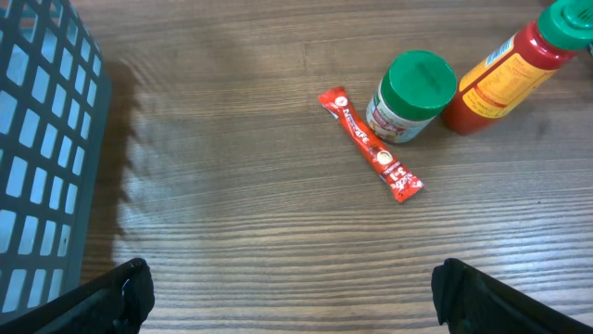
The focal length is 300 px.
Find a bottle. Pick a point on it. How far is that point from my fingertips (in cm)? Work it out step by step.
Where the fingertips would meet: pixel (294, 274), depth ~ 9.5 cm
Bottle: pixel (498, 83), depth ~ 27.8 cm
Ahead = object depth - fingertip depth = 27.8 - 9.5 = 18.3 cm
Right of the fingertips ~ 18.9 cm
Down from the fingertips ~ -11.2 cm
Total distance = sqrt(ahead**2 + right**2 + down**2) = sqrt(18.3**2 + 18.9**2 + (-11.2)**2) = 28.6 cm
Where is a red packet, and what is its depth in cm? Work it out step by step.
Position in the image: (404, 184)
Edges: (327, 92), (411, 194)
Size in the image = sqrt((411 - 327)**2 + (194 - 92)**2) = 132 px
True size ~ 15.3 cm
Distance = focal length * true size / size in the image = 300 * 15.3 / 132 = 34.8 cm
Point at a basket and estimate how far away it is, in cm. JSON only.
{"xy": [54, 79], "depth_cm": 24.1}
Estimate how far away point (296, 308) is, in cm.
29.4
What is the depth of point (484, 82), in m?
0.290
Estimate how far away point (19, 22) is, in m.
0.208
